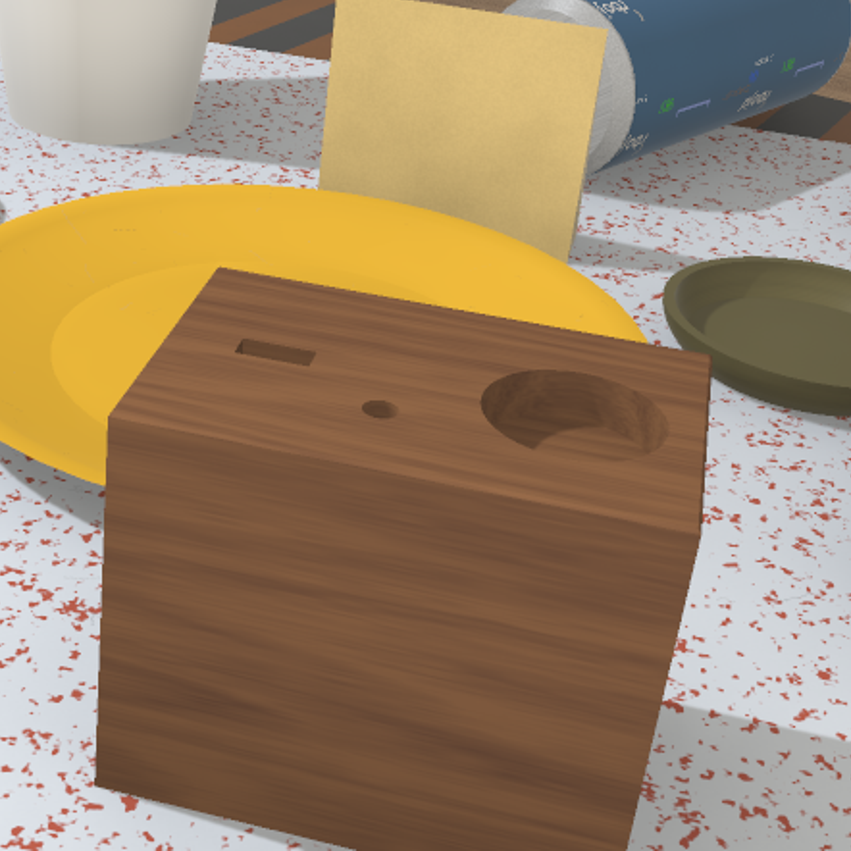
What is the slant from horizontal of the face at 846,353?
0 degrees
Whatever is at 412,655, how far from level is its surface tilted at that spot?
90 degrees
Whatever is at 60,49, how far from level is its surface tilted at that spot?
82 degrees
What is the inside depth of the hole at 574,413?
7 mm
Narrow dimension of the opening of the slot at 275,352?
5 mm
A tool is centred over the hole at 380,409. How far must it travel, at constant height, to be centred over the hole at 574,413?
26 mm
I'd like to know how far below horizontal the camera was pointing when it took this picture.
29 degrees
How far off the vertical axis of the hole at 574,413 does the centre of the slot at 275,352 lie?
42 mm
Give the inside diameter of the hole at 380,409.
5 mm
